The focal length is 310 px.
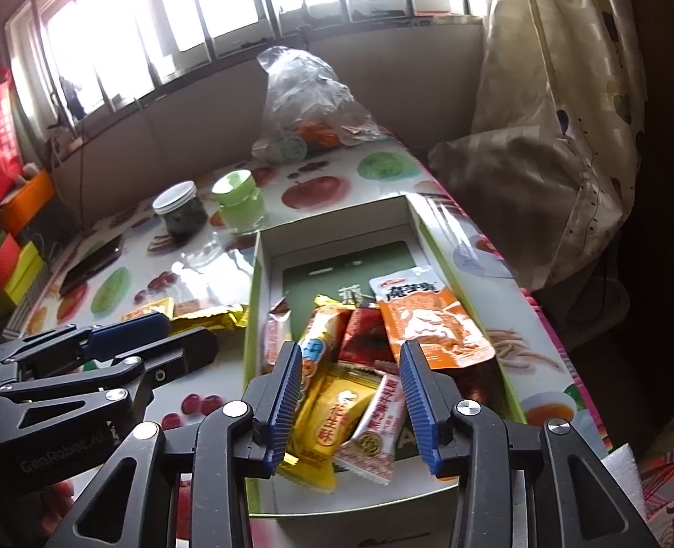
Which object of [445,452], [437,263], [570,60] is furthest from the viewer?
[570,60]

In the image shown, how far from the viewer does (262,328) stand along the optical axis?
22.9 centimetres

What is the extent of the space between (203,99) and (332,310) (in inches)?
21.85

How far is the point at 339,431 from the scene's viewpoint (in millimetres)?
156

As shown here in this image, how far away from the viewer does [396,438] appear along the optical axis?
147 mm

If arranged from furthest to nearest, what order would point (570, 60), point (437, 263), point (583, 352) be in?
point (583, 352)
point (570, 60)
point (437, 263)

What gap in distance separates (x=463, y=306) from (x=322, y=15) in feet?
2.050

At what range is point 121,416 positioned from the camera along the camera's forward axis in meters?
0.068

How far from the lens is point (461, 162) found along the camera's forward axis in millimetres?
554

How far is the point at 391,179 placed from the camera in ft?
1.239

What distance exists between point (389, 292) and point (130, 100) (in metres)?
0.693

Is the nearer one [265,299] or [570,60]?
[265,299]

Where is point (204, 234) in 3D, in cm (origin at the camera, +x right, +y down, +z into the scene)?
(-18.1, -5.3, 39.3)

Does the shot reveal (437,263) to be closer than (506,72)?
Yes

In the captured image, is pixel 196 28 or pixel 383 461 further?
pixel 196 28

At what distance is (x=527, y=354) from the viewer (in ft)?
0.572

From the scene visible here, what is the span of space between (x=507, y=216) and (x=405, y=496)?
0.511 metres

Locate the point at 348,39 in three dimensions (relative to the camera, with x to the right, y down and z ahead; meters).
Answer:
(0.019, -0.461, 0.480)

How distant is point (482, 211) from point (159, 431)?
59.6 centimetres

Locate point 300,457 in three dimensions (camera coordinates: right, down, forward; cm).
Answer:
(-2.1, 10.1, 14.9)

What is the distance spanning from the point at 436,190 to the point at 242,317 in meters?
0.254

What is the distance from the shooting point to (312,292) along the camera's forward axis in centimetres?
26.4

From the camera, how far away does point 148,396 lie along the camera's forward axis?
0.312 feet
